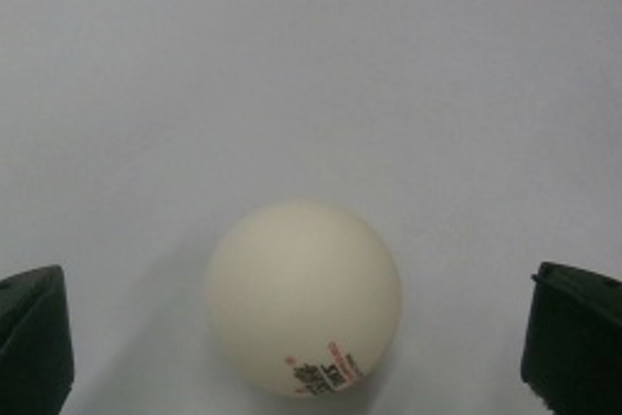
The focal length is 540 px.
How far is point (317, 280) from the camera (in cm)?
9.4
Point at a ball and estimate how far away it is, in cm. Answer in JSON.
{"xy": [304, 277], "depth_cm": 9.4}
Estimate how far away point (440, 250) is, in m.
0.148
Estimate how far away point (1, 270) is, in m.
0.130
